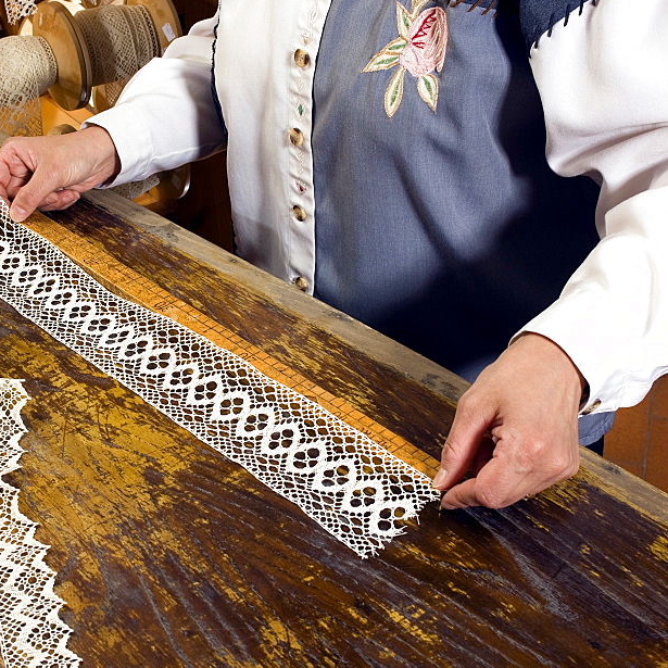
what depth is the embroidered pink rose at (416, 42) at
Tell me briefly.
Answer: 113.9 cm, roughly.
what depth is the shirt cuff at (126, 142) at
Tell me briefly.
Answer: 136.7 cm, roughly.
what depth is the white crochet lace strip at (160, 358) at
Tell me briefly.
Answer: 114.5 cm, roughly.
